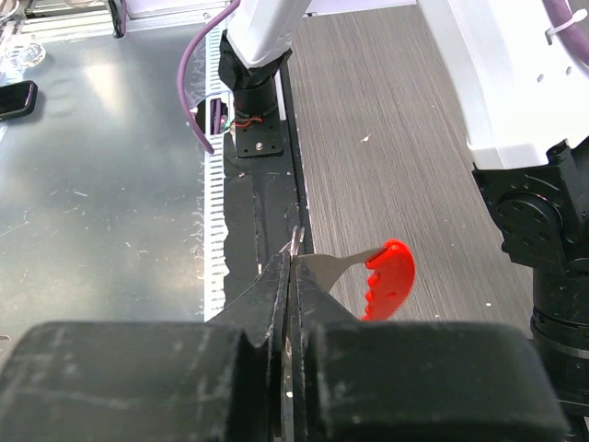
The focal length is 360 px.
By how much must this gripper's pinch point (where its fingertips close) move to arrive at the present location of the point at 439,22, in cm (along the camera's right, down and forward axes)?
(8.2, -12.7, 4.7)

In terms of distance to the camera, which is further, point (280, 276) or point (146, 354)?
point (280, 276)

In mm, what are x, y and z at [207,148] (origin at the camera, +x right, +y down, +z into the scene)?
(-130, -106, 531)

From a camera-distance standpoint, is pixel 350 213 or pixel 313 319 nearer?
pixel 313 319

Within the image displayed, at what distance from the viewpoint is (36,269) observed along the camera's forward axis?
0.461 metres

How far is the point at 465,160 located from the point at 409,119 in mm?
104

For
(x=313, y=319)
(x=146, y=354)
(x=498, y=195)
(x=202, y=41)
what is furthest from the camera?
(x=202, y=41)

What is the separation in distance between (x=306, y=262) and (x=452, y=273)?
350 mm

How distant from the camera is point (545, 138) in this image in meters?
0.186

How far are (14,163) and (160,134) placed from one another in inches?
9.01

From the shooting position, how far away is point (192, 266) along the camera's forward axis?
17.73 inches

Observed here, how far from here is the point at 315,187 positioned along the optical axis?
0.499 m

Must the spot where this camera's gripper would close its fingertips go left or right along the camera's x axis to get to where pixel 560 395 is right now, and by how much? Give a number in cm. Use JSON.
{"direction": "right", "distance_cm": 2.6}

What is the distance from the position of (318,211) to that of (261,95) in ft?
0.624

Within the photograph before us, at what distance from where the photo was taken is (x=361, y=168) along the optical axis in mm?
509

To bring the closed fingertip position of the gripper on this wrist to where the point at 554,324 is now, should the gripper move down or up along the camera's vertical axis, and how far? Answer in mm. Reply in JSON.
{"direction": "down", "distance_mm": 54}

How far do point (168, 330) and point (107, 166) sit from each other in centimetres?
57.8

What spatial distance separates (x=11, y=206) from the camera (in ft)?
1.677

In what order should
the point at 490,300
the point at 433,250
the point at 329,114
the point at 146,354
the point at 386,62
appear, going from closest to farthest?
the point at 146,354 → the point at 490,300 → the point at 433,250 → the point at 329,114 → the point at 386,62

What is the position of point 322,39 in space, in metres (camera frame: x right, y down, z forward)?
(0.049, -0.331, 0.653)

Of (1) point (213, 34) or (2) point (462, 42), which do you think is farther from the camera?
(1) point (213, 34)

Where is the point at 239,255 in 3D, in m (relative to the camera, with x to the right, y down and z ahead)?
(-0.071, 0.044, 0.454)

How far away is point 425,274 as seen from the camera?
0.430 metres

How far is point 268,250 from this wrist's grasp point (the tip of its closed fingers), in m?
0.308

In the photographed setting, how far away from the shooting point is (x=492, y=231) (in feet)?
1.478

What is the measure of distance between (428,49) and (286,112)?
0.280 metres

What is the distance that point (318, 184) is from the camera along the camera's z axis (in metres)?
0.500
